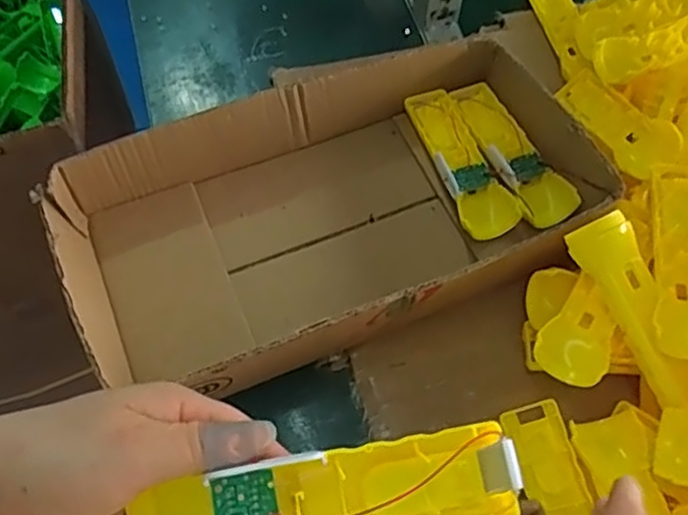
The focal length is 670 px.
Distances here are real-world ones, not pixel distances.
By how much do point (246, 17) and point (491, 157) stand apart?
33.9cm

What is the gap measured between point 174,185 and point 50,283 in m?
0.280

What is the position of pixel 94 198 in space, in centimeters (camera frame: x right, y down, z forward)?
(-21.9, -5.2, 59.4)

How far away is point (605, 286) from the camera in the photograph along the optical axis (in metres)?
0.509

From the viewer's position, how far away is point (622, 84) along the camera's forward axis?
66.9cm

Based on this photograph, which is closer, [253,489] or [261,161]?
[253,489]

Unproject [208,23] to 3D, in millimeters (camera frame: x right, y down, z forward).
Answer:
(-152, -263, 757)

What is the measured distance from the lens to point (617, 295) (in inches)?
19.92

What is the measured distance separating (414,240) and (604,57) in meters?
0.268

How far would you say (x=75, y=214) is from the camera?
1.872 ft

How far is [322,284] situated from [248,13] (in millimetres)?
336

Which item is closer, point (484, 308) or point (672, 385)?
point (672, 385)

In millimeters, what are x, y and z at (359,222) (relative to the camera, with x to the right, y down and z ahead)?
(14, -32, 617)

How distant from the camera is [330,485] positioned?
284 millimetres

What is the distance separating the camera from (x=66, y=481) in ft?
0.824

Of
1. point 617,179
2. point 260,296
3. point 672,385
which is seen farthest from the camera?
point 260,296

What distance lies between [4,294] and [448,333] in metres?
0.527

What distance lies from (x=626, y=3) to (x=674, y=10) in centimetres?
4.8

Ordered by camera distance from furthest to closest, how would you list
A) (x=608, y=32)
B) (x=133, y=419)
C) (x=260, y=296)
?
(x=608, y=32), (x=260, y=296), (x=133, y=419)

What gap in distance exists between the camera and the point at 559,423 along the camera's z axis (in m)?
0.494

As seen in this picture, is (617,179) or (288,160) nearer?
(617,179)

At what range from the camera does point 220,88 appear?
0.708 meters

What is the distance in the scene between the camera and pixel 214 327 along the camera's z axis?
615mm
